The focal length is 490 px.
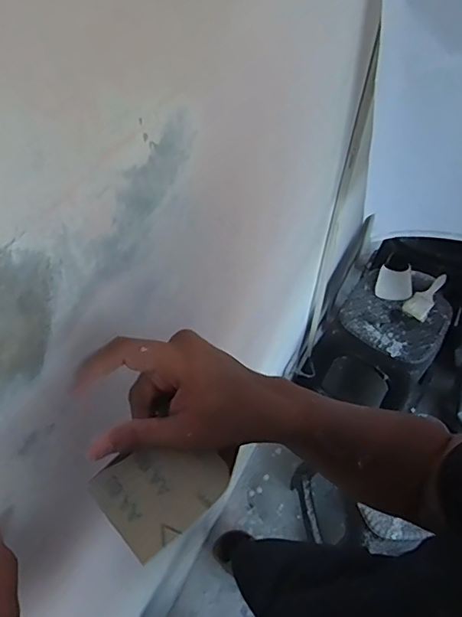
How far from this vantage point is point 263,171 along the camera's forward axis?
2.576 ft

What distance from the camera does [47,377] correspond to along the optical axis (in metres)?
0.342

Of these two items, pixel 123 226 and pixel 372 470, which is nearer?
pixel 123 226

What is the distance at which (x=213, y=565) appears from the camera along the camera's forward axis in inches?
55.73

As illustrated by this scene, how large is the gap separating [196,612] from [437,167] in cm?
129.5

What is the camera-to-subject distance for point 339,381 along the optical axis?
1.753 metres

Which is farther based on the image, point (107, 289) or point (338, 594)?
point (338, 594)

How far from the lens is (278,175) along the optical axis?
793 millimetres

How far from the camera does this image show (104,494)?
321 millimetres

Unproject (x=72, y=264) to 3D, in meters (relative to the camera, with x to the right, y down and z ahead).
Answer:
(-0.100, -0.028, 0.311)

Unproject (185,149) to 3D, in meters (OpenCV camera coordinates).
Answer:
(-0.035, -0.122, 0.380)

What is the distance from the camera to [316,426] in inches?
14.35

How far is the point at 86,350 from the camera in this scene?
0.374 metres

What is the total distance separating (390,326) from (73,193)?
1.229 m

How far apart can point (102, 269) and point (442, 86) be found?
670 millimetres

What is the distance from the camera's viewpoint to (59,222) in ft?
0.936

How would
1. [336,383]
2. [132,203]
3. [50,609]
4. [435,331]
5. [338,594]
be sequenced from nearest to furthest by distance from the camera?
[132,203], [338,594], [50,609], [435,331], [336,383]

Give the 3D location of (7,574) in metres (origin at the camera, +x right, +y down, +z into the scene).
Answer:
(-0.152, 0.180, 0.334)

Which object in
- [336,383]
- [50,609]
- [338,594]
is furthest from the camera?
[336,383]

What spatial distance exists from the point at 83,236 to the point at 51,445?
0.173 metres

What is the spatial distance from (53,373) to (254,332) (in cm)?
66.6

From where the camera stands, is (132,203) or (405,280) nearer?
(132,203)

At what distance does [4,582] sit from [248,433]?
0.191 m
